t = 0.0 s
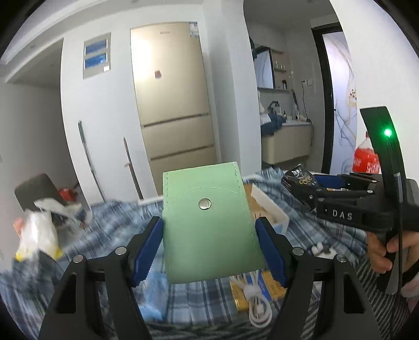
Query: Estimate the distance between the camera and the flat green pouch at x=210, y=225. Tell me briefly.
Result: Around 11.5 centimetres.
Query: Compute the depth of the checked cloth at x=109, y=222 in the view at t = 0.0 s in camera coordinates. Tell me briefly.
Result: Around 37.1 centimetres.
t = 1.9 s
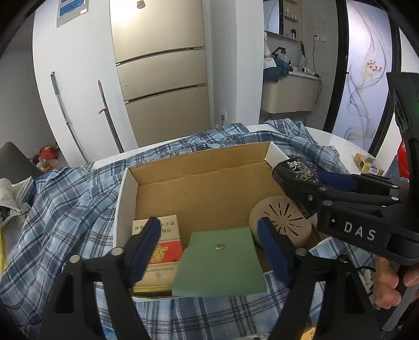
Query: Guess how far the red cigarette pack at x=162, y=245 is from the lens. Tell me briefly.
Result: Estimated at 15.0 centimetres.
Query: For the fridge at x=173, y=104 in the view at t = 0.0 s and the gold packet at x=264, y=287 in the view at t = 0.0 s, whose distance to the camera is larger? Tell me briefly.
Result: Probably the fridge.
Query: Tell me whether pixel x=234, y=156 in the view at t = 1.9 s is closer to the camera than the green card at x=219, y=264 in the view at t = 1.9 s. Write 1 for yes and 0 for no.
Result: 0
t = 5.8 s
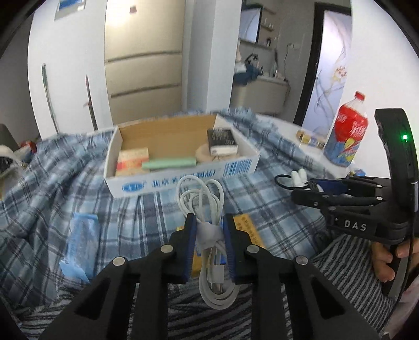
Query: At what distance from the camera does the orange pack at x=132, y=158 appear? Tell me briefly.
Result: 24.4 centimetres.
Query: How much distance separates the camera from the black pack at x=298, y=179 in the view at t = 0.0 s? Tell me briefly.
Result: Close to 19.8 centimetres.
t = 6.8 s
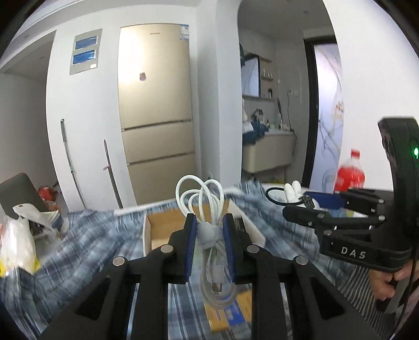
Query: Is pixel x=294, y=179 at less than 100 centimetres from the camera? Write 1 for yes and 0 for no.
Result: 0
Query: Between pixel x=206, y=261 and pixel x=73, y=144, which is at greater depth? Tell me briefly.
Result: Pixel x=73, y=144, it's more distant.
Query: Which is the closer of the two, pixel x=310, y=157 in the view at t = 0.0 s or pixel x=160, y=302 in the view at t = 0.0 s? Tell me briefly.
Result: Closer: pixel x=160, y=302 in the view at t = 0.0 s
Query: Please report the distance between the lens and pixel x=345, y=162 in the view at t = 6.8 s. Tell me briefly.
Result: 44.9 centimetres from the camera.
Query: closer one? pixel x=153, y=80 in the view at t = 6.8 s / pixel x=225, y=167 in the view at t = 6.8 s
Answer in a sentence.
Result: The nearer one is pixel x=153, y=80 in the view at t = 6.8 s.
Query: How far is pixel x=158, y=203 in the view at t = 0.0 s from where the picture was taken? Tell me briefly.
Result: It's roughly 48.9 centimetres from the lens.
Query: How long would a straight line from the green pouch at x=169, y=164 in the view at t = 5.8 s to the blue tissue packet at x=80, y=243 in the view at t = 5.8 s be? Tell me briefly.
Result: It comes to 14.8 centimetres.
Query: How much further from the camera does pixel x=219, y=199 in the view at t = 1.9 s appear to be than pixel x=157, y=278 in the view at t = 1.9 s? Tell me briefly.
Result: About 10.0 centimetres.
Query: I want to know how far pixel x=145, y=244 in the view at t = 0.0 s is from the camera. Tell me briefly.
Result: Depth: 8.2 centimetres.
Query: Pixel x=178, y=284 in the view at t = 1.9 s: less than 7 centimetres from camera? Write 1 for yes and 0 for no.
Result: 0
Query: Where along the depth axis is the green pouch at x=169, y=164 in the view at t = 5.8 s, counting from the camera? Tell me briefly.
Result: Its depth is about 19.7 centimetres.
